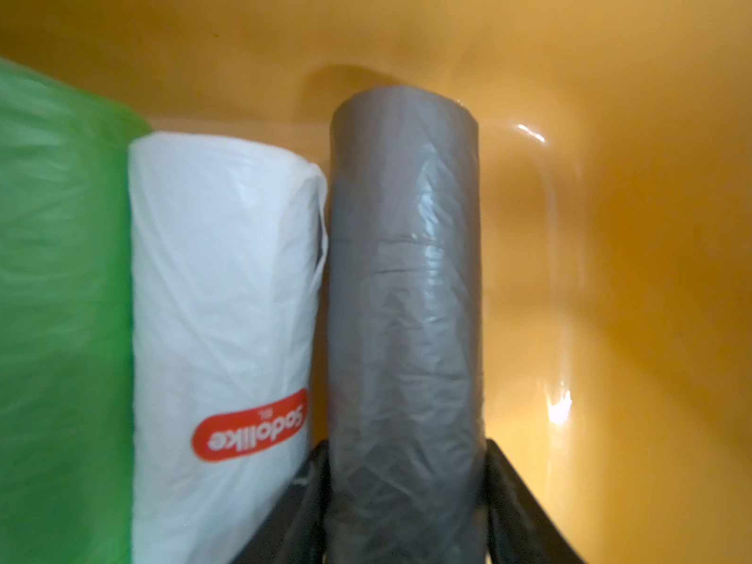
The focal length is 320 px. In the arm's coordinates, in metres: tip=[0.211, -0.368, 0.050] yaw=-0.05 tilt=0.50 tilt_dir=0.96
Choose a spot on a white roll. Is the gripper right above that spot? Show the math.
White roll: at (225, 302)
Where the gripper would land: (407, 451)
Gap right in the picture ~ -0.044 m
Gap up in the picture ~ 0.046 m
Picture right, in the arm's axes = (cos(yaw), sin(yaw)) = (cos(-0.05), sin(-0.05)) = (0.999, -0.050)
Picture up, in the arm's axes = (-sin(yaw), cos(yaw)) = (0.050, 0.999)
Move = gap right * picture right + gap up * picture up = -0.044 * (0.999, -0.050) + 0.046 * (0.050, 0.999) = (-0.042, 0.048) m
Goal = tip + move = (0.211, -0.368) + (-0.042, 0.048) = (0.169, -0.320) m
Length of the move = sqrt((-0.042)**2 + 0.048**2) = 0.064 m
Lined up (within 0.02 m)? 0.064 >= 0.02, so no
